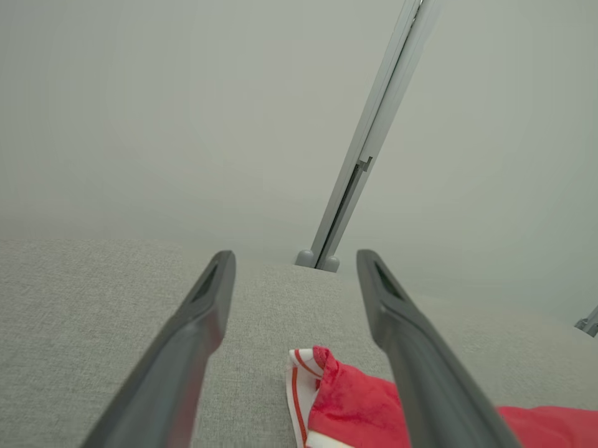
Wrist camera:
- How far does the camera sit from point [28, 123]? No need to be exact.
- 58 cm
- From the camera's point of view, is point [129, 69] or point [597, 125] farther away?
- point [597, 125]
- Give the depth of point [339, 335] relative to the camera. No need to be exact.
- 30 cm
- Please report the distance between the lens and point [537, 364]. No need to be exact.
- 36 cm
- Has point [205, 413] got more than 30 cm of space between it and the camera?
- no
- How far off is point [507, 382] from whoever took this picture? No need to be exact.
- 31 cm
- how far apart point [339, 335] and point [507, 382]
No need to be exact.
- 19 cm
